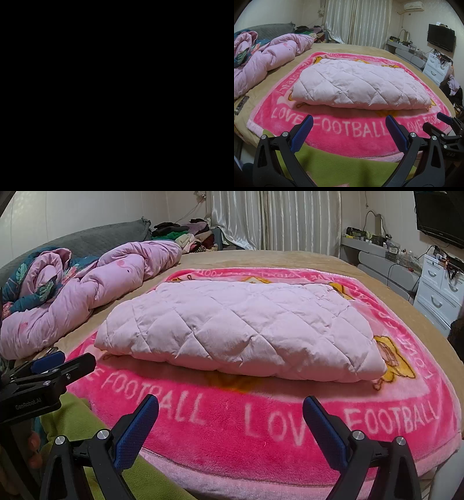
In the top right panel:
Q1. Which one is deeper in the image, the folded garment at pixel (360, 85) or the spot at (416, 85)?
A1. The spot at (416, 85)

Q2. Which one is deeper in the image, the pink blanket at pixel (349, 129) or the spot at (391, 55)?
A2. The spot at (391, 55)

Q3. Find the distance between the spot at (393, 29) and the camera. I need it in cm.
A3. 226.2 cm

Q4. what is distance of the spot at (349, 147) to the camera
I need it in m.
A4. 0.189 m

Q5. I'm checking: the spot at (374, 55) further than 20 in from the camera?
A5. Yes

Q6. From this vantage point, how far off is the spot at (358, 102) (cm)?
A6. 24.6 cm

